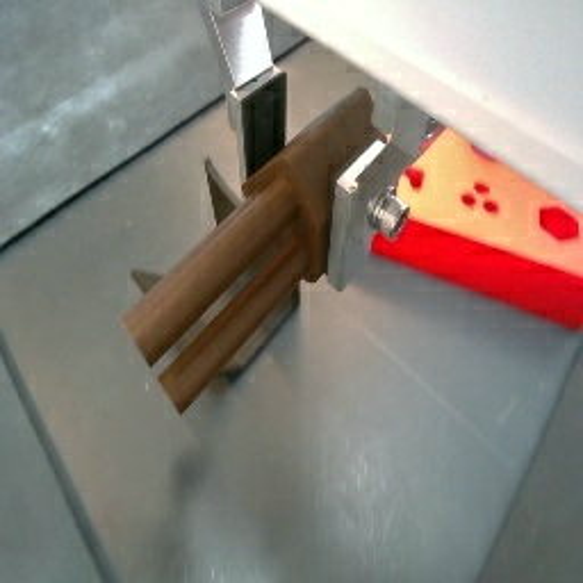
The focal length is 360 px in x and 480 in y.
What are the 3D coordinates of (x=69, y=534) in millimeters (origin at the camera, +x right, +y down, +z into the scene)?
(-152, 129, 249)

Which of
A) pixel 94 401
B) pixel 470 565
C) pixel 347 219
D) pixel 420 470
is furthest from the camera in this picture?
pixel 94 401

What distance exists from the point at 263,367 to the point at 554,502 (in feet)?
0.733

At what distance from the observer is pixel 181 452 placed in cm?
28.8

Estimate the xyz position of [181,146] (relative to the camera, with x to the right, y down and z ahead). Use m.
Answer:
(-0.141, -0.148, 0.483)

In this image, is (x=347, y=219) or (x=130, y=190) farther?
(x=130, y=190)

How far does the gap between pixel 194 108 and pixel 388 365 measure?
0.385 metres

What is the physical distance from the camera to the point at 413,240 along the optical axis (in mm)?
343

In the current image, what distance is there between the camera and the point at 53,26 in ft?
1.420

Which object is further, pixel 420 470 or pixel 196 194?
pixel 196 194

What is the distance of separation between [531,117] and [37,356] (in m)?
0.400

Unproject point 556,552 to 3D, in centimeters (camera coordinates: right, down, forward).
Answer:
(16.5, 11.9, 21.5)

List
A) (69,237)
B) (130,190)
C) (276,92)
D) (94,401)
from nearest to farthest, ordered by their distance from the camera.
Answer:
(276,92), (94,401), (69,237), (130,190)

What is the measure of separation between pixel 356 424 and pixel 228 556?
0.122m

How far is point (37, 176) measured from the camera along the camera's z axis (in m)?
0.418

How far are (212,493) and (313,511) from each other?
7.7 centimetres

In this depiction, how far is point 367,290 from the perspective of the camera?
1.165 ft

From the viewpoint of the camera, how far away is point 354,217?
10.6cm

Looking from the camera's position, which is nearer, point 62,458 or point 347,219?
point 347,219

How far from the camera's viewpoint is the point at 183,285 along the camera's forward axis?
101 millimetres

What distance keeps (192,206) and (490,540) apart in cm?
37.5

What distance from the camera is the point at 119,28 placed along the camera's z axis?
1.535ft

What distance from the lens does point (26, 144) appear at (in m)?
0.415
